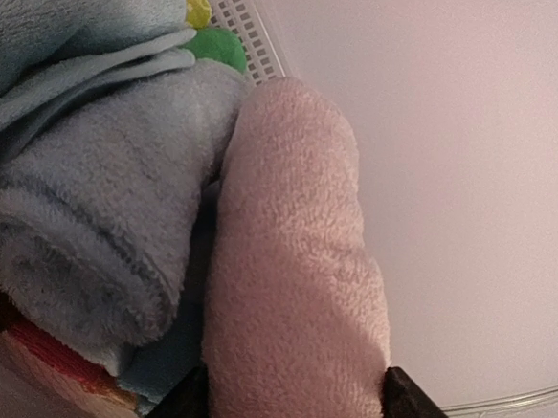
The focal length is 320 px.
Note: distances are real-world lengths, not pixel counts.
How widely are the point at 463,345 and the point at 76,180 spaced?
2.441ft

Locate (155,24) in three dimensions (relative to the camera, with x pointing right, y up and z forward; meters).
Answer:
(-0.059, 0.087, 0.128)

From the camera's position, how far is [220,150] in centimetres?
14.1

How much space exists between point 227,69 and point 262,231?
0.125 meters

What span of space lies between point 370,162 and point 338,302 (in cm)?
31.2

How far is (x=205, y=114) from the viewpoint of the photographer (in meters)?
0.137

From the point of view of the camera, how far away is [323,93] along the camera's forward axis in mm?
339

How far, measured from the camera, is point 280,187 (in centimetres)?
11.4

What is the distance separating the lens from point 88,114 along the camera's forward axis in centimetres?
8.8

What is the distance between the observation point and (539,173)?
12.94 inches

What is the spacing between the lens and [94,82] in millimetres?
90

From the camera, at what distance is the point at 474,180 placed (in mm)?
361

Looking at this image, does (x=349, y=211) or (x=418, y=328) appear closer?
(x=349, y=211)

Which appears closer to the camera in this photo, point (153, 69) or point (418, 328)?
point (153, 69)

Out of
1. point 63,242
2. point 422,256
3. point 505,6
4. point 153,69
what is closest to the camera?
point 63,242

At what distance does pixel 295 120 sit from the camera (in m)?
0.136

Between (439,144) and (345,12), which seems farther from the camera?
(439,144)

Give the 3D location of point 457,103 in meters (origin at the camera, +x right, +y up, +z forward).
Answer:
(0.199, 0.120, 0.311)

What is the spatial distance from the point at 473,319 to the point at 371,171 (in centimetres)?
39.4

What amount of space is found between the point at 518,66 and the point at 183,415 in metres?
0.407

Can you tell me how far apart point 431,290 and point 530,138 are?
29.9cm

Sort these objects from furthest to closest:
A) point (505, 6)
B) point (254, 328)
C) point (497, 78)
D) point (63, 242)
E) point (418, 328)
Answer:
1. point (418, 328)
2. point (497, 78)
3. point (505, 6)
4. point (254, 328)
5. point (63, 242)

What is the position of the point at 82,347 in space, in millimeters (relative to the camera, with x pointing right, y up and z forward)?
(-70, -48, 93)
